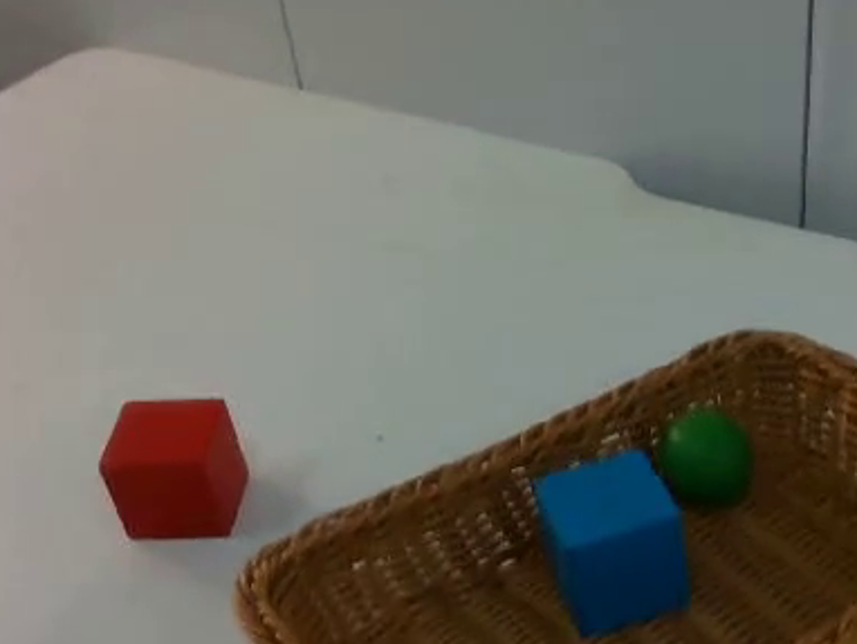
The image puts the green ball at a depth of 0.61 metres.
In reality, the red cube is 0.06 metres wide.
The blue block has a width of 0.05 metres.
